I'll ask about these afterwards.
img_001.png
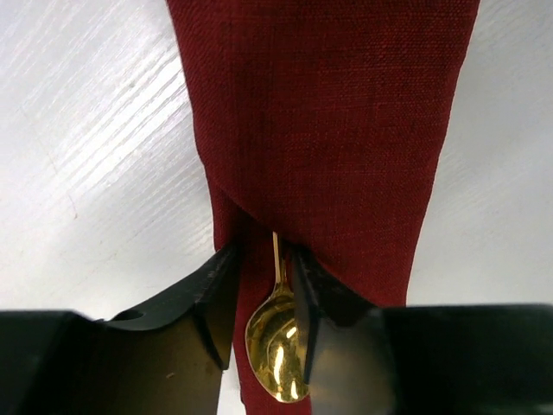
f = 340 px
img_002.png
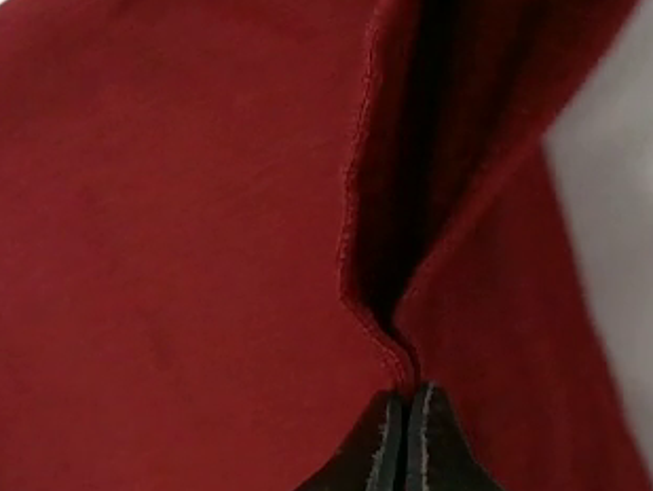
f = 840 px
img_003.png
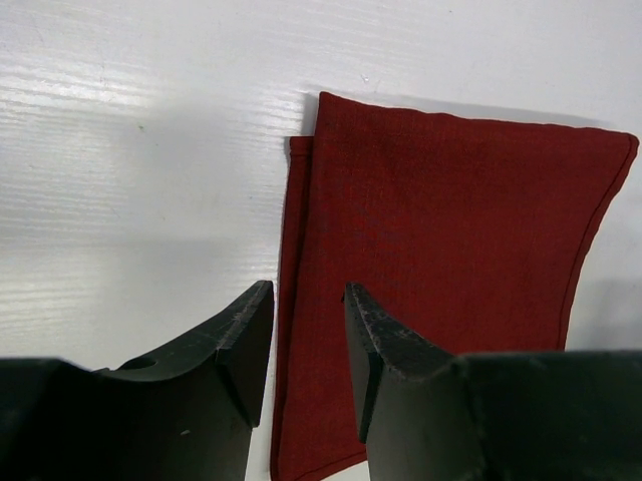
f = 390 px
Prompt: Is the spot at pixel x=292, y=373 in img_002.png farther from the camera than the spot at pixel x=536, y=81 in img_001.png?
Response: yes

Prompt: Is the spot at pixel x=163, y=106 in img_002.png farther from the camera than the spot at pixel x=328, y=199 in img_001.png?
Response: yes

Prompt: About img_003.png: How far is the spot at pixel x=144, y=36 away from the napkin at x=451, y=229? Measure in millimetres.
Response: 209

